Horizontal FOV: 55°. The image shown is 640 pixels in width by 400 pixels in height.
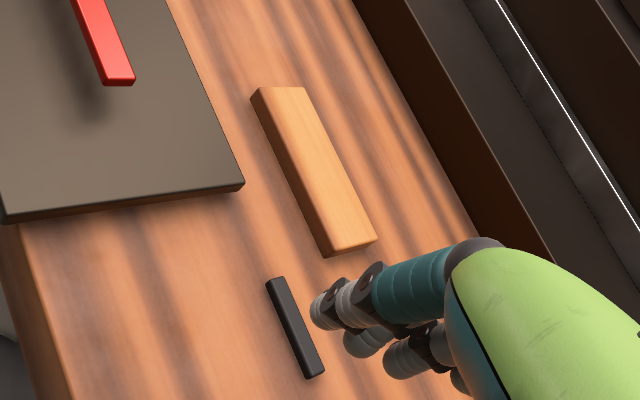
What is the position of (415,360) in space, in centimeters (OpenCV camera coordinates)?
(3.4, 5.6, 21.5)

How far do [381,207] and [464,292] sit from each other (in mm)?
348

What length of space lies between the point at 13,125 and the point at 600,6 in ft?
1.615

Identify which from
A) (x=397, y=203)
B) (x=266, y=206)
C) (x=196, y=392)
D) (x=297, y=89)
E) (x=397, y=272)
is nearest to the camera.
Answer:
(x=397, y=272)

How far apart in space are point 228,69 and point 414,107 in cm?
19.2

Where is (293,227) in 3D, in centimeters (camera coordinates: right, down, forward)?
(-1.8, 1.8, 40.5)

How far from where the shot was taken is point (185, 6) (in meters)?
0.449

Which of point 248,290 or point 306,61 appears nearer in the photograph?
point 248,290

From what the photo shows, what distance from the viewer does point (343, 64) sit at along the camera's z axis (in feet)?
1.754

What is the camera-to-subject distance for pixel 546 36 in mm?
586

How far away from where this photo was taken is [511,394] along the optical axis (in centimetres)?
9.6

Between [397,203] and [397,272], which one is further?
[397,203]

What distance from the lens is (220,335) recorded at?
0.334 metres

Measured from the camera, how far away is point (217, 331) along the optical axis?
0.334 m

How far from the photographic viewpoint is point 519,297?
0.367ft

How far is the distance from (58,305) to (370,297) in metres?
0.182

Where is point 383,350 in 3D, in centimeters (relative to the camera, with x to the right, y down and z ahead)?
(4.1, 9.8, 39.9)

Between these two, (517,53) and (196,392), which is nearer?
(196,392)

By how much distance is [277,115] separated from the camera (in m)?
0.427

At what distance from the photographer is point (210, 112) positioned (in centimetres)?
38.6

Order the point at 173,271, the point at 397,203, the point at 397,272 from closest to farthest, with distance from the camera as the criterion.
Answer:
the point at 397,272 < the point at 173,271 < the point at 397,203

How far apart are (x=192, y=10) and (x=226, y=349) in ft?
0.836

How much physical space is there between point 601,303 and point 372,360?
29.0 cm
